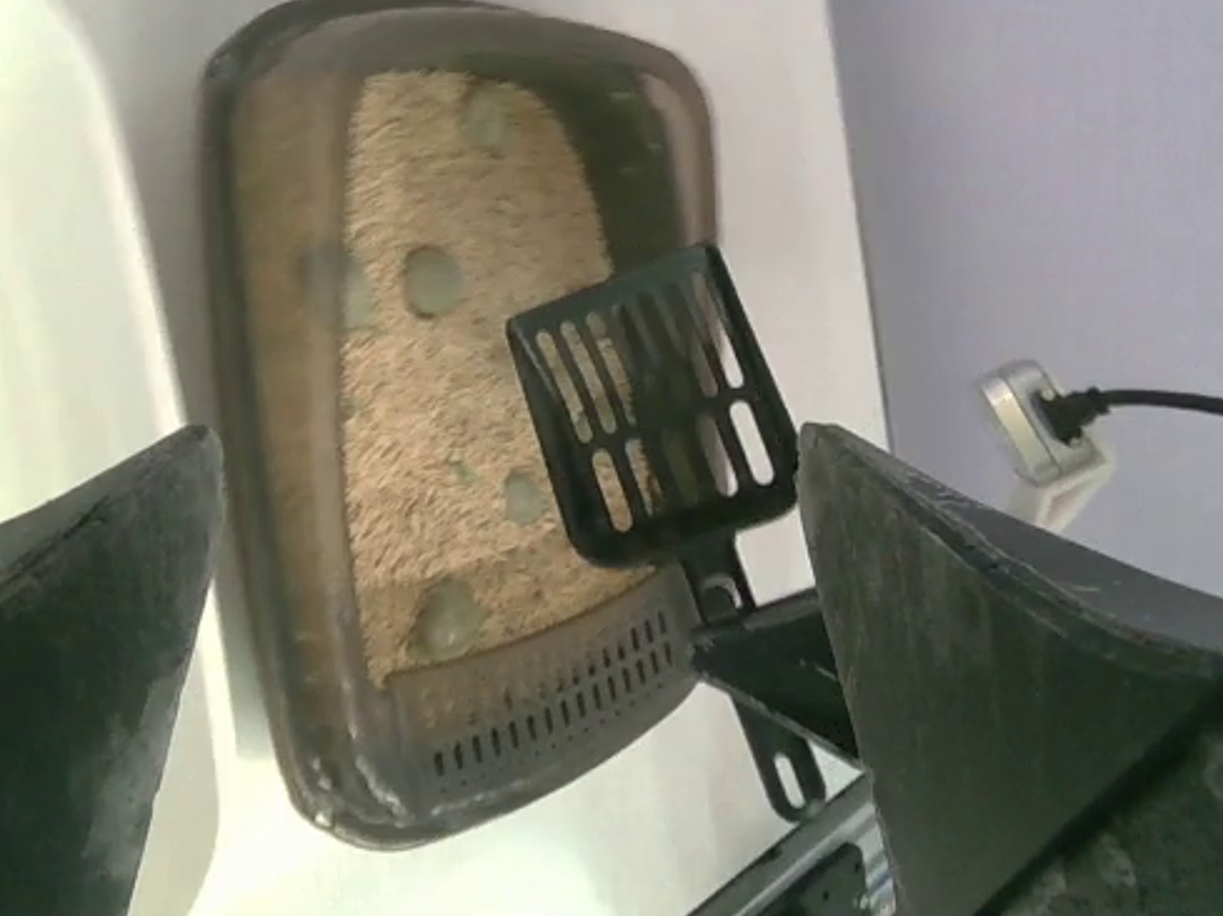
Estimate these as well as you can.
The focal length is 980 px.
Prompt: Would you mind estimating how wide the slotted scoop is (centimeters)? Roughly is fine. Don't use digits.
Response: ten centimetres

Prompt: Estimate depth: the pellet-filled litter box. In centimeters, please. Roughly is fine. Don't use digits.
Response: forty-eight centimetres

